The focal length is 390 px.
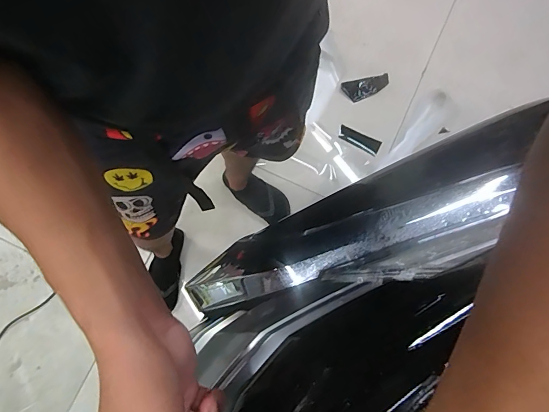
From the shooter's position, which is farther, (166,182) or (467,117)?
(467,117)

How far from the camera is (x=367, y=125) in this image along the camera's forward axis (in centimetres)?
143.4

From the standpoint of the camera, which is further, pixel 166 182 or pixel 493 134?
pixel 493 134

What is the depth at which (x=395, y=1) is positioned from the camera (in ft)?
4.993

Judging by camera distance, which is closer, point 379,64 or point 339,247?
point 339,247

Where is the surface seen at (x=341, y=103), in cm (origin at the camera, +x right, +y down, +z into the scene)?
(24.7, -38.0, 144.2)

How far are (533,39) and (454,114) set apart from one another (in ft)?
1.501

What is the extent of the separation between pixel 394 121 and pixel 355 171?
0.238m

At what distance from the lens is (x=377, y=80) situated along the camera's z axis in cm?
145.1

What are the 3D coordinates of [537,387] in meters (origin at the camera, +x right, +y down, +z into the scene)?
(0.076, 0.052, 0.112)

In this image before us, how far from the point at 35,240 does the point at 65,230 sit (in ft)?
0.078

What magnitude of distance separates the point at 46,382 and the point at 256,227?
848 mm

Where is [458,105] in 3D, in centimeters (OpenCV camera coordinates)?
(67.9, -37.0, 142.8)

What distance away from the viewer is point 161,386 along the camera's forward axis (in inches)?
9.71

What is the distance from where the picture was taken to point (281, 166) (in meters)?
1.368

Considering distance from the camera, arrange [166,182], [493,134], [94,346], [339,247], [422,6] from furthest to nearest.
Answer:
[422,6], [493,134], [166,182], [339,247], [94,346]

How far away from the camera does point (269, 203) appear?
1319 millimetres

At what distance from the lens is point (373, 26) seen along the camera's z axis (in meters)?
1.484

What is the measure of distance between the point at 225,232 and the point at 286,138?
2.305 ft

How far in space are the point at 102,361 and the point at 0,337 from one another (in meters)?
1.352

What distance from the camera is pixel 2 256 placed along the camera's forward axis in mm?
1357

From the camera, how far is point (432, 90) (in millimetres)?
1442

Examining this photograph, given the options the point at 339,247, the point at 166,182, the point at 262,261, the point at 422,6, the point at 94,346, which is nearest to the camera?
the point at 94,346
